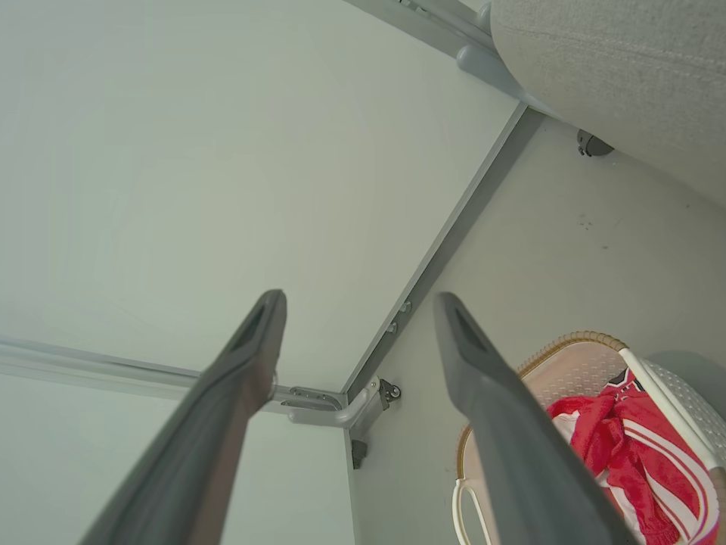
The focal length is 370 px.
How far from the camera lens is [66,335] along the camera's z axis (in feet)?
2.896

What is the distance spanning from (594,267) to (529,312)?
135 mm

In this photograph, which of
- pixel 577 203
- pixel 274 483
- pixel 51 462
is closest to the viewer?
pixel 577 203

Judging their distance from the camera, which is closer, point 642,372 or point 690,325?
point 642,372

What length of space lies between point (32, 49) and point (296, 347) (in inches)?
32.23

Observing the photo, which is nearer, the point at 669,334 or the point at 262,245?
the point at 669,334

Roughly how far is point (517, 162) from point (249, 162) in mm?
554

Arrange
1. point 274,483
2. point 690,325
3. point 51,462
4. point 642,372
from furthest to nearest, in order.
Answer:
point 274,483 → point 51,462 → point 690,325 → point 642,372

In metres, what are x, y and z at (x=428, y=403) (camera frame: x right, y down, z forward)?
(0.150, 0.304, 0.866)

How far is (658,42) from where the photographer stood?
209 mm

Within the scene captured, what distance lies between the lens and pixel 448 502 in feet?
2.402

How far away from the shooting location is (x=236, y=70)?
61.9 centimetres

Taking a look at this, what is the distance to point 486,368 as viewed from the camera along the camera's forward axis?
8.4cm

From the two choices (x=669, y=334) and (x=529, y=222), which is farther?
(x=529, y=222)

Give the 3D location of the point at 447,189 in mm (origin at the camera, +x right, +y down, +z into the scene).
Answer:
(181, -179, 810)

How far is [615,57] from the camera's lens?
0.798 ft

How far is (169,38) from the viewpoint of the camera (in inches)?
22.72

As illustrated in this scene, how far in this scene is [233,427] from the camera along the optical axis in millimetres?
73

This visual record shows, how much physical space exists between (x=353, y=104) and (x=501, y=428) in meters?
0.698

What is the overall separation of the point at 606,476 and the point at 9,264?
3.621ft

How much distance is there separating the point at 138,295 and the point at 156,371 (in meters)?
0.255

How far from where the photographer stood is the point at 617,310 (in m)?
0.527

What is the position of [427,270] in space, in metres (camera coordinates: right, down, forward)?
(0.175, -0.005, 1.021)
